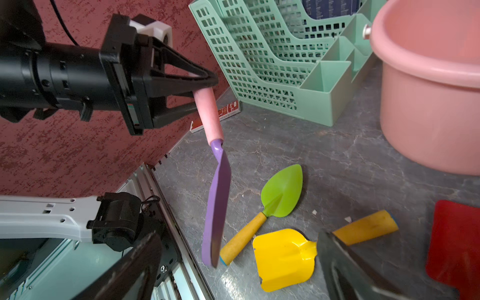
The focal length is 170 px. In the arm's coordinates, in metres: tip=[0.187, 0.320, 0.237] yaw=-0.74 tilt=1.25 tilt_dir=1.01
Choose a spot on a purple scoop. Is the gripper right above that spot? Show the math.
Purple scoop: at (217, 203)
Going straight down, the gripper lands at: (308, 285)
Offset right in the picture ≈ -0.019 m
Offset up in the picture ≈ 0.027 m
Picture right, in the arm's axes = (cos(yaw), sin(yaw)) = (cos(-0.74), sin(-0.74)) = (0.738, -0.674)
Picture up, in the arm's axes = (-sin(yaw), cos(yaw)) = (0.674, 0.738)
Move = offset right * picture right + offset up * picture up = -0.019 * (0.738, -0.674) + 0.027 * (0.674, 0.738) = (0.004, 0.033) m
Goal = tip + move = (0.187, 0.320) + (0.004, 0.033) = (0.191, 0.353) m
Length of the move = sqrt(0.004^2 + 0.033^2) = 0.033 m
Lined up (within 0.02 m)? 0.033 >= 0.02, so no
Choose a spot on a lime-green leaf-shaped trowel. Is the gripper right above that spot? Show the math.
Lime-green leaf-shaped trowel: at (282, 189)
Going straight down, the gripper lands at: (308, 285)
Offset right in the picture ≈ -0.011 m
Offset up in the picture ≈ 0.141 m
Picture right, in the arm's axes = (cos(yaw), sin(yaw)) = (cos(-0.74), sin(-0.74)) = (0.738, -0.674)
Picture up, in the arm's axes = (-sin(yaw), cos(yaw)) = (0.674, 0.738)
Move = offset right * picture right + offset up * picture up = -0.011 * (0.738, -0.674) + 0.141 * (0.674, 0.738) = (0.087, 0.111) m
Goal = tip + move = (0.187, 0.320) + (0.087, 0.111) = (0.274, 0.431) m
Length of the move = sqrt(0.087^2 + 0.111^2) = 0.141 m
Lined up (within 0.02 m)? 0.141 >= 0.02, so no
